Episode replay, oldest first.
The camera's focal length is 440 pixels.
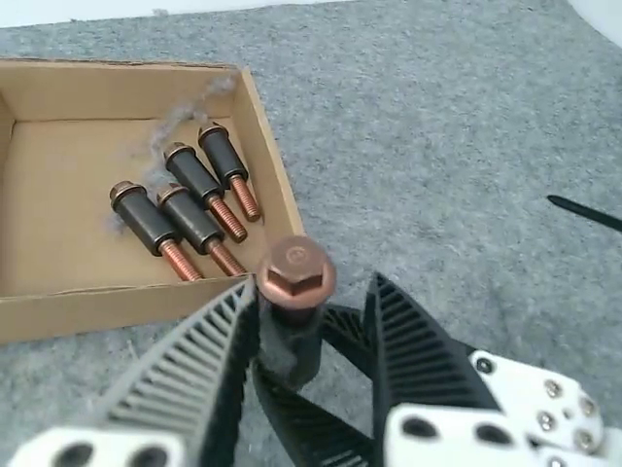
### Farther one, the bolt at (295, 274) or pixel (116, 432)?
The bolt at (295, 274), by depth.

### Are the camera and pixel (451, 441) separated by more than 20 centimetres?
no

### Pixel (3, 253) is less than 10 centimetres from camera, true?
no

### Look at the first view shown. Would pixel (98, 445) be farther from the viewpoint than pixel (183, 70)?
no

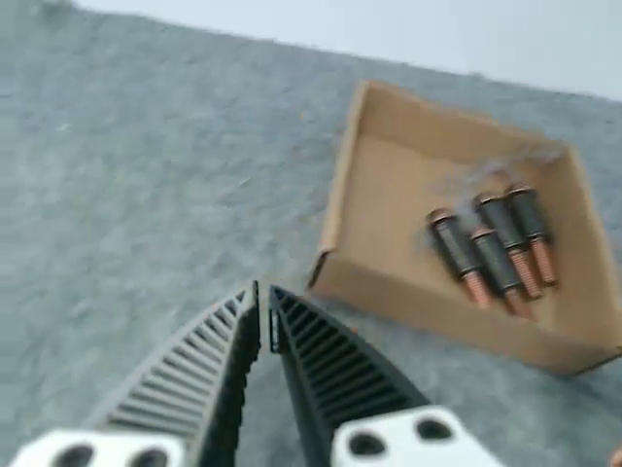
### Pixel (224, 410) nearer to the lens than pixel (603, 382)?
yes

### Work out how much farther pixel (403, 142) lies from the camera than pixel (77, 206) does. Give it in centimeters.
Close to 9.7 centimetres.

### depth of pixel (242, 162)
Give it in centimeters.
Maybe 27.7 centimetres.

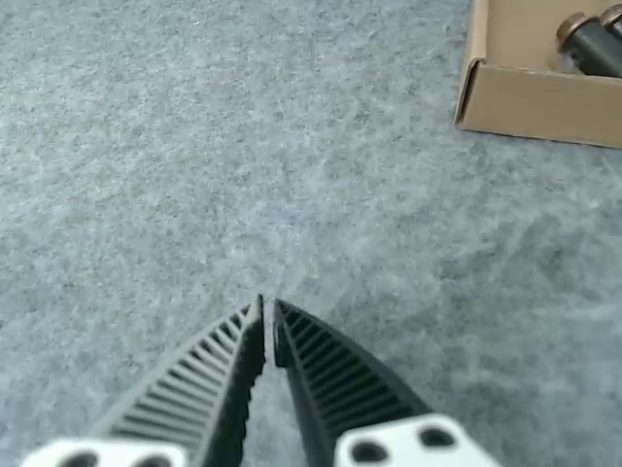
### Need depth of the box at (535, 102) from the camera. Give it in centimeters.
Roughly 19.8 centimetres from the viewpoint.

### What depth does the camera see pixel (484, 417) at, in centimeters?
About 15.8 centimetres.

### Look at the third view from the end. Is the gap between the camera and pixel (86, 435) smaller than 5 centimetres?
no

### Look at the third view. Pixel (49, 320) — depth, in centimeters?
It's about 19.5 centimetres away.

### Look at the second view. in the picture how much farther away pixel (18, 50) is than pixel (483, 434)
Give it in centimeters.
That's about 9.1 centimetres.

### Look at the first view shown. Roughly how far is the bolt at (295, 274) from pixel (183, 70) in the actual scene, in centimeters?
I'd say 21.9 centimetres.

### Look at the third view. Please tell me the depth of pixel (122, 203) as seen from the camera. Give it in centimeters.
Close to 21.1 centimetres.

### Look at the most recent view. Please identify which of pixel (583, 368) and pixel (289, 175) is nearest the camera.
Looks like pixel (583, 368).

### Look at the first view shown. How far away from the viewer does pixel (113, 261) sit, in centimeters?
It's 24.4 centimetres away.

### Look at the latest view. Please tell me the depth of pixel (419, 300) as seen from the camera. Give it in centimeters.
Maybe 17.9 centimetres.

